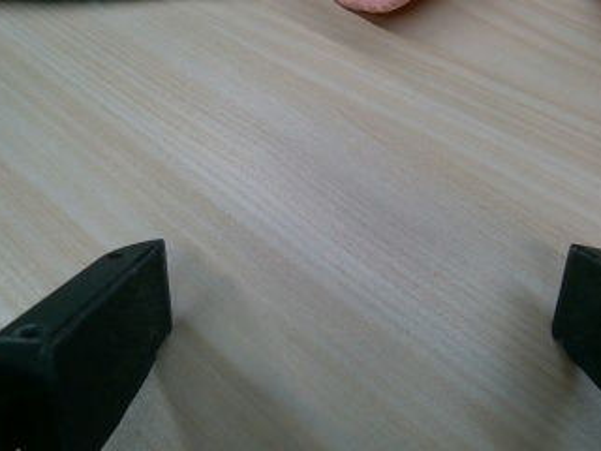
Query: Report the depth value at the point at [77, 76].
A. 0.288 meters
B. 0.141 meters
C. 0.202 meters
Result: B.
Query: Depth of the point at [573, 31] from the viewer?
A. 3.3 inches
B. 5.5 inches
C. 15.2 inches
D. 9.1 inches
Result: B.
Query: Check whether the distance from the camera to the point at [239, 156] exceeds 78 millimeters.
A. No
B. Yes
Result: B.
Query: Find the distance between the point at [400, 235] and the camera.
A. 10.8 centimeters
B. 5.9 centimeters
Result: A.
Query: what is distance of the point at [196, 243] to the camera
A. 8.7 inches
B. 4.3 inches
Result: B.
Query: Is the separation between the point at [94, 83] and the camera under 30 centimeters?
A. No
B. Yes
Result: B.
